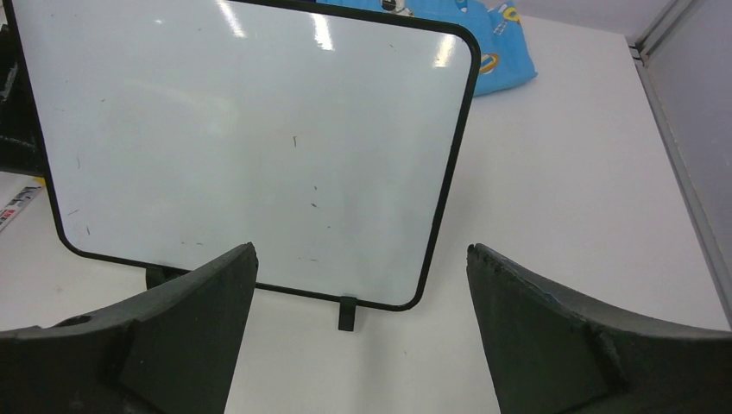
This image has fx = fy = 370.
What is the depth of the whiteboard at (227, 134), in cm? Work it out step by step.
Actual size: about 29.1 cm
Opposite edges: (35, 102), (451, 172)
Size in pixels = sqrt((451 - 35)^2 + (172 - 102)^2) = 422 px
Distance = focal length * actual size / size in pixels = 370 * 29.1 / 422 = 25.5 cm
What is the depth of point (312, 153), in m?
0.254
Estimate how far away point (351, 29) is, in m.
0.221
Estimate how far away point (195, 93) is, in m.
0.244
